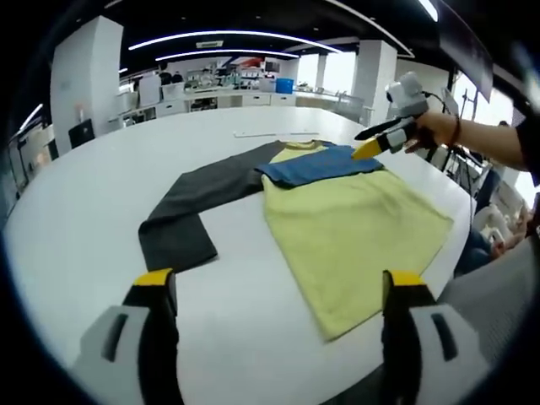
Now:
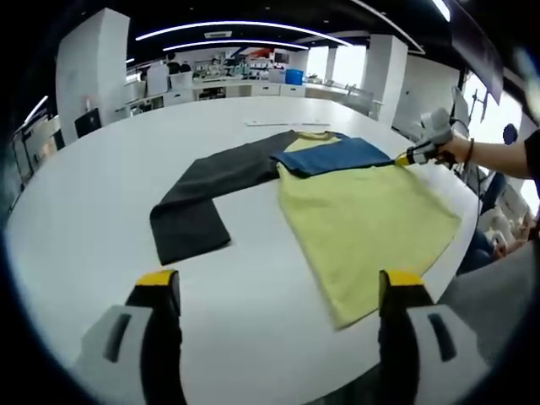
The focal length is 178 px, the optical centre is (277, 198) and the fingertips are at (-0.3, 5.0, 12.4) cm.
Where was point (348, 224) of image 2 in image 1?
[333, 235]
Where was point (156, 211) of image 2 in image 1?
[144, 227]
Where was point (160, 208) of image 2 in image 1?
[148, 224]
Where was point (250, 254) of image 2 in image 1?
[236, 268]
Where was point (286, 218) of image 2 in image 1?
[271, 230]
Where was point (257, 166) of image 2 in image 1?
[242, 179]
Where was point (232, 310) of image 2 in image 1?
[221, 324]
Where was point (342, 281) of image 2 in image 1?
[329, 293]
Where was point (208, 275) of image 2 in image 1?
[196, 290]
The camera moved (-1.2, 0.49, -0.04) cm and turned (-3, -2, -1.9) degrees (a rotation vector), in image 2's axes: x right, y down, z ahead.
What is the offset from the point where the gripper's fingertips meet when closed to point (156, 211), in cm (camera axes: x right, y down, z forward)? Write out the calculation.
Match in image 1: (144, 227)
Lens distortion: too large to triangulate
Depth ≈ 20.5 cm
Right of the camera ≈ -16.8 cm
Down from the camera ≈ 1.8 cm
From the fingertips = (right, down, depth) − fingertips = (-16.8, 1.8, 20.5) − (-0.3, 5.0, 12.4) = (-16.5, -3.2, 8.1) cm
Between the fingers? no
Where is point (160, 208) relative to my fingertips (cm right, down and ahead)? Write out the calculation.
Match in image 1: (148, 224)
Lens distortion: too large to triangulate
Depth ≈ 20.8 cm
Right of the camera ≈ -16.3 cm
Down from the camera ≈ 1.5 cm
From the fingertips = (right, down, depth) − fingertips = (-16.3, 1.5, 20.8) − (-0.3, 5.0, 12.4) = (-16.0, -3.5, 8.4) cm
Between the fingers? no
